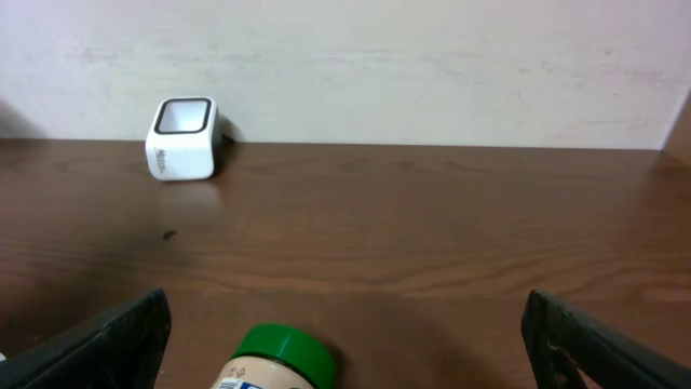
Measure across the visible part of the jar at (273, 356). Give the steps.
Real size ≈ 6.0 cm
Opposite edges: (232, 356), (332, 356)
Size in the image = 332 - 232 = 100 px
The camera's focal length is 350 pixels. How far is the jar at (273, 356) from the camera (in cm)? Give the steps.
Depth = focal length * real size / size in the image = 350 * 6.0 / 100 = 21.0 cm
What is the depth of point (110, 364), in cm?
7.2
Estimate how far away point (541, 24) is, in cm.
51.4
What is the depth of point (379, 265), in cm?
35.6
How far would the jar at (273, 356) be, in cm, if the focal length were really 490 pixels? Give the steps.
Depth = focal length * real size / size in the image = 490 * 6.0 / 100 = 29.4 cm
